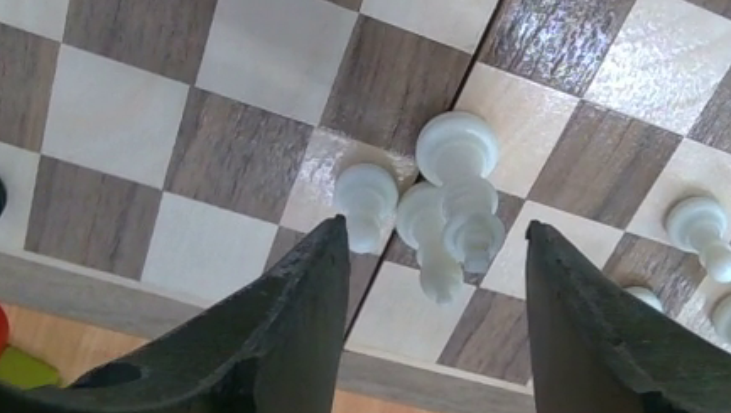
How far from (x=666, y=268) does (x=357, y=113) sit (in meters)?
0.097

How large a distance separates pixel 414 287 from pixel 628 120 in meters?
0.073

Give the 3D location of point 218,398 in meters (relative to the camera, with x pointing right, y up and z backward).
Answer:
(-0.013, -0.017, -0.067)

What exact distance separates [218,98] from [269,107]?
0.012 metres

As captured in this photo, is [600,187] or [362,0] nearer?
[362,0]

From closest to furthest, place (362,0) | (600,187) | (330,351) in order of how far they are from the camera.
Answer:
(330,351) < (362,0) < (600,187)

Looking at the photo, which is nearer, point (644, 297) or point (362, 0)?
point (362, 0)

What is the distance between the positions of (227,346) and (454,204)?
0.289ft

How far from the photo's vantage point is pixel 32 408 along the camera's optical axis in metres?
0.040

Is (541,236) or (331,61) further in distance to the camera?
(331,61)

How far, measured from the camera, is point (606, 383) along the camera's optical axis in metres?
0.074

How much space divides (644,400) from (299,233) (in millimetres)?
138

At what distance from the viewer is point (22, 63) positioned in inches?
6.77

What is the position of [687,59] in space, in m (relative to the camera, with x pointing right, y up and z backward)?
(0.076, 0.035, -0.164)

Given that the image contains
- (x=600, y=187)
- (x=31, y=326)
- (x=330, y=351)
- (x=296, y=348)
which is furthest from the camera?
(x=31, y=326)

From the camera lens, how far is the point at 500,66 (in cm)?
16.6

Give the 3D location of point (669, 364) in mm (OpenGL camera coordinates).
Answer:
(33, -17, -77)

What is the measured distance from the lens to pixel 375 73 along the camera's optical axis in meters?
0.169

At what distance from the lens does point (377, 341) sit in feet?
0.704

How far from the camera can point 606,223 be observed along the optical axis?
0.623 ft

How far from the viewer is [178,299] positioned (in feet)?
0.684

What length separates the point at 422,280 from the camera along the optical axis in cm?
18.2

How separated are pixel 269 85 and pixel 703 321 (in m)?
0.141
